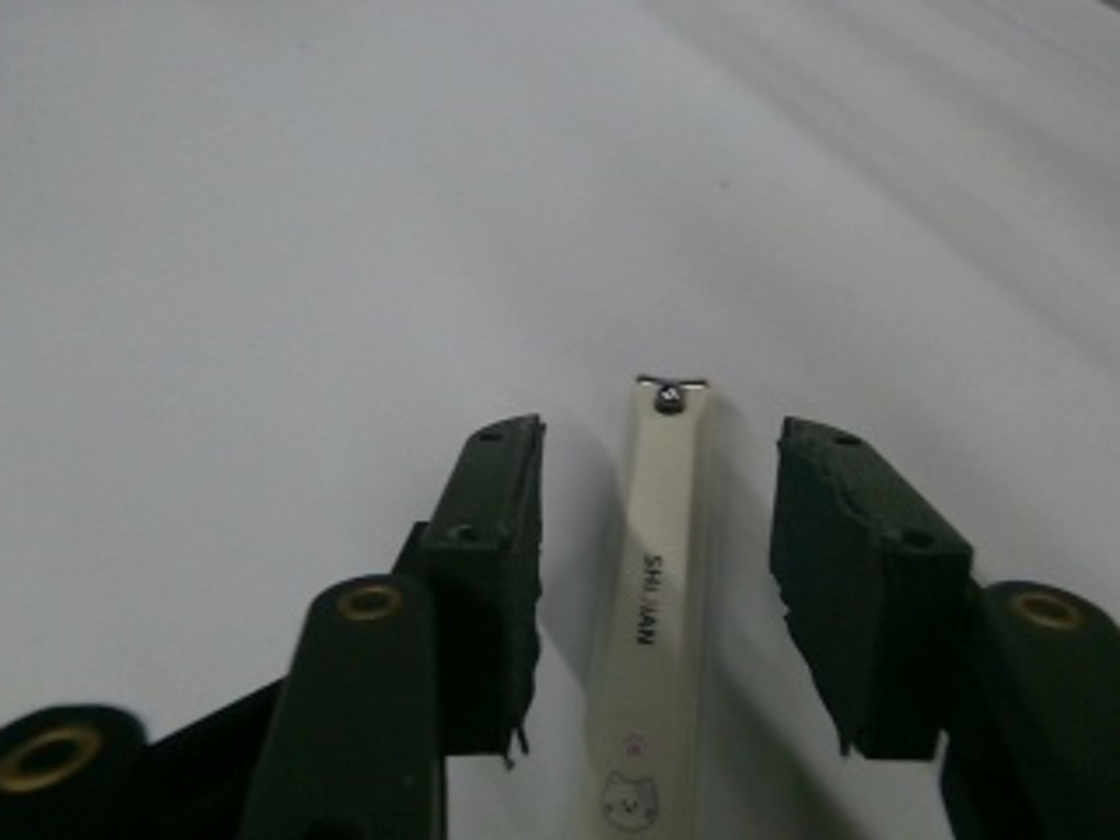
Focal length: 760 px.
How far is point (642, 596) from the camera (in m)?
0.089
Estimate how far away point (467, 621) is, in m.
0.066
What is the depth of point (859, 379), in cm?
12.2
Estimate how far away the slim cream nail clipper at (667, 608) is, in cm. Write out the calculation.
Physical size ≈ 1.1 cm
Edge pixels: (615, 606), (702, 610)
Size in pixels = √((702 − 615)² + (610 − 606)²) = 87 px
Depth = focal length × physical size ÷ size in pixels = 760 × 1.1 ÷ 87 = 9.6 cm
